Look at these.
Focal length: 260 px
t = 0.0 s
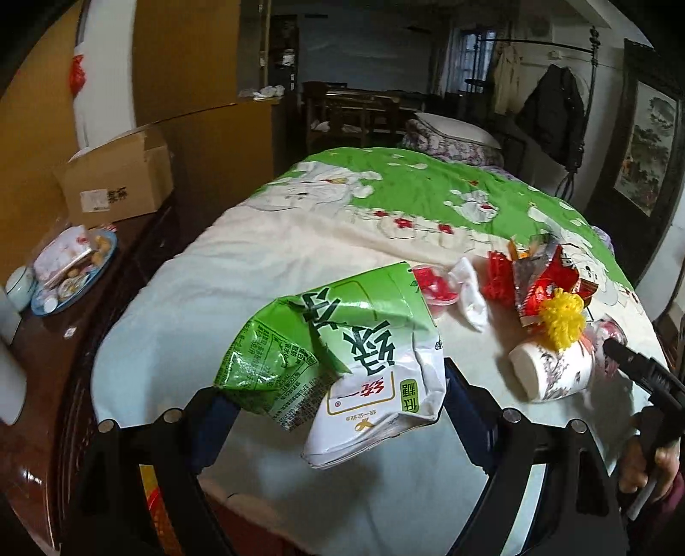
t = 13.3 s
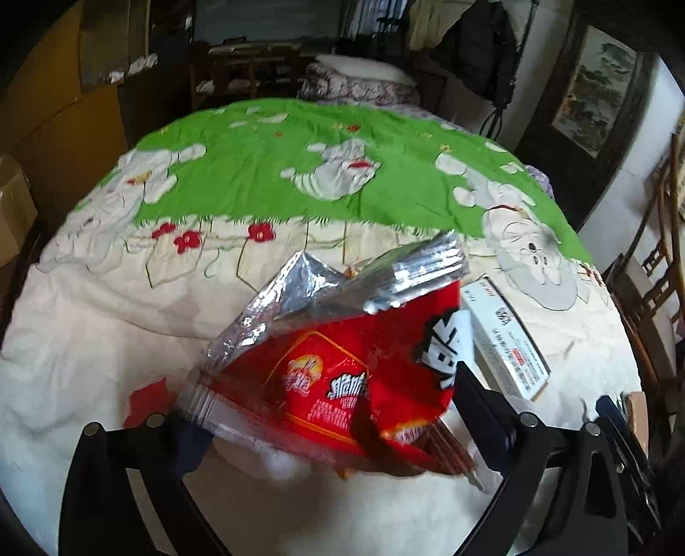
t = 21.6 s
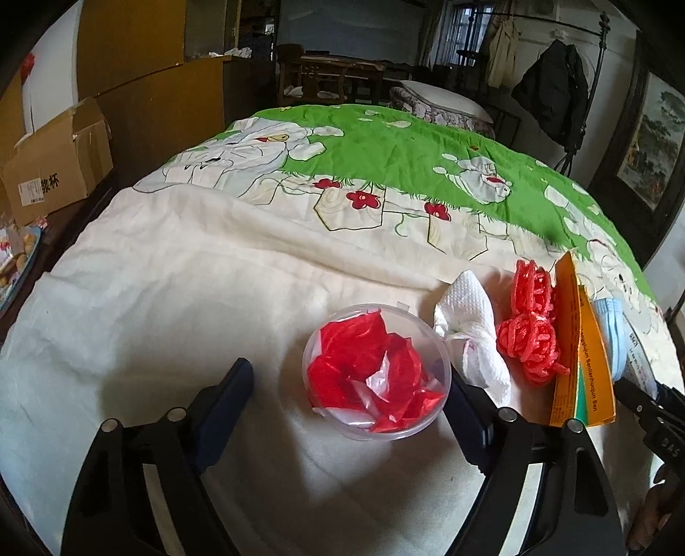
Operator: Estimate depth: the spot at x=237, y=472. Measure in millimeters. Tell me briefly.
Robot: Roughly 81 millimeters.
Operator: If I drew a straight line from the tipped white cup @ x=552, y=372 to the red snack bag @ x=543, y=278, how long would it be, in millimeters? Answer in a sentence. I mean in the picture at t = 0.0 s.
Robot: They're about 102 millimeters apart.
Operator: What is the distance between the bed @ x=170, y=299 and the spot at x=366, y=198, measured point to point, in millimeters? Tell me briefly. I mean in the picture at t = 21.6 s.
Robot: ~169 millimeters
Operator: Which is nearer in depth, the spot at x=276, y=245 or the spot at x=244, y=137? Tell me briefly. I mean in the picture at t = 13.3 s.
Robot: The spot at x=276, y=245, by the look of it.
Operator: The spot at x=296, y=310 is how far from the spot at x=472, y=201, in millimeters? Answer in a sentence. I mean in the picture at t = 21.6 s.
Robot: I get 220 millimeters.
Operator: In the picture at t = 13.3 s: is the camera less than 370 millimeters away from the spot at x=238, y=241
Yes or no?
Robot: Yes
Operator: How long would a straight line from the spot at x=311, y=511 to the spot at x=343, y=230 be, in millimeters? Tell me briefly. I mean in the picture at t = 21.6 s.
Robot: Estimated: 166 millimeters.
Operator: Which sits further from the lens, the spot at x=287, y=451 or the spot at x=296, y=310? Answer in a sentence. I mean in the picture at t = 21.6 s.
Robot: The spot at x=296, y=310 is more distant.
